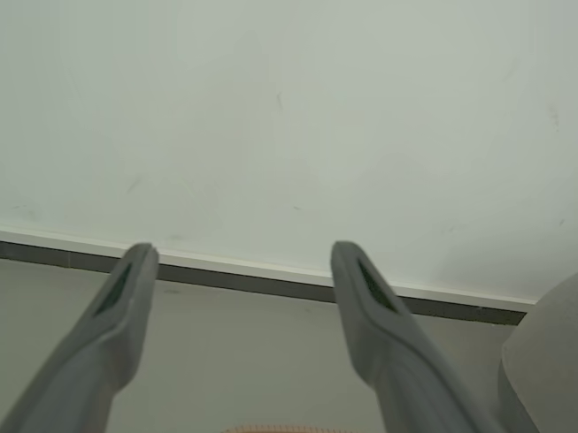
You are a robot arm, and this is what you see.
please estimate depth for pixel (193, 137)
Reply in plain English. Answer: From the viewpoint of this photo, pixel (193, 137) is 26.4 inches away.
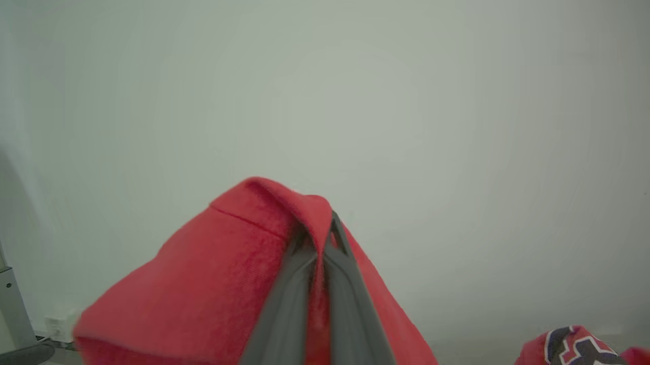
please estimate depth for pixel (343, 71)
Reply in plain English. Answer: From the viewpoint of this photo, pixel (343, 71) is 21.5 inches away.
